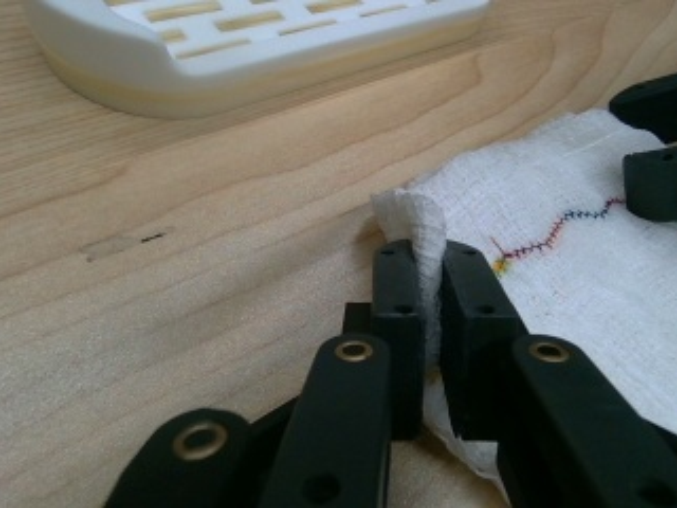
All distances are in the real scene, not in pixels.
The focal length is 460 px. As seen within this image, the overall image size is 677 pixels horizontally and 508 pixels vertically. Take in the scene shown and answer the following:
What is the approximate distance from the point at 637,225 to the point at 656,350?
4.4 cm

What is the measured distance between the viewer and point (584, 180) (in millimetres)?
132

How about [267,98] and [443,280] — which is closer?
[443,280]

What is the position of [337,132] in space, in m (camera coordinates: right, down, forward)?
(0.000, -0.037, 0.142)

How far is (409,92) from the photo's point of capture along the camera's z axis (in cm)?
15.8

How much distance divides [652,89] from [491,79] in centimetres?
5.6

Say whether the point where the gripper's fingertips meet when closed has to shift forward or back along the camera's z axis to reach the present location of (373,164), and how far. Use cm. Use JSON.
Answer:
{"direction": "forward", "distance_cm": 2.6}

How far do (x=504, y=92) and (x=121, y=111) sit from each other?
5.12 inches

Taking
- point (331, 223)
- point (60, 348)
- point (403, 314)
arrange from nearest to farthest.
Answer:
point (403, 314) → point (60, 348) → point (331, 223)

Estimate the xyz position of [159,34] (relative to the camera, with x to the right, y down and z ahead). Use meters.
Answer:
(-0.048, -0.059, 0.128)

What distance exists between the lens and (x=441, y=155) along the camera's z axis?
0.476ft

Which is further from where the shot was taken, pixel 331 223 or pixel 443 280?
pixel 331 223

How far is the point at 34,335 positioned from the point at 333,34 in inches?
4.44

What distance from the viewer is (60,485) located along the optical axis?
84 millimetres

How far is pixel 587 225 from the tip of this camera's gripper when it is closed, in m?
0.049

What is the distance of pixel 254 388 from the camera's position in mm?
98

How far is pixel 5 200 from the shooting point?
111 mm

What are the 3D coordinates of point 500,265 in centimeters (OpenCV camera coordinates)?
(3.6, 0.3, 10.0)

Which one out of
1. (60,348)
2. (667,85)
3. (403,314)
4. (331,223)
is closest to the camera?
(403,314)

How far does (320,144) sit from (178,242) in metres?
0.050

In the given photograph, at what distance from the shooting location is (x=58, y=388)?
0.092 meters

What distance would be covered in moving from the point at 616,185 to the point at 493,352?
0.095 m

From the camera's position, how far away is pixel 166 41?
0.127 meters

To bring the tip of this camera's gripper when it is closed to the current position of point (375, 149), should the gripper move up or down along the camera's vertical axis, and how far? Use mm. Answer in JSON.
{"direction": "up", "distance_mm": 40}

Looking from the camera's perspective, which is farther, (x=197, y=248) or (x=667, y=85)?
(x=667, y=85)

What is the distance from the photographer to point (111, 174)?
11.9 cm

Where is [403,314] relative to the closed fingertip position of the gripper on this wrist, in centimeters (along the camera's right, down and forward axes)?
(-0.9, 0.2, -3.7)
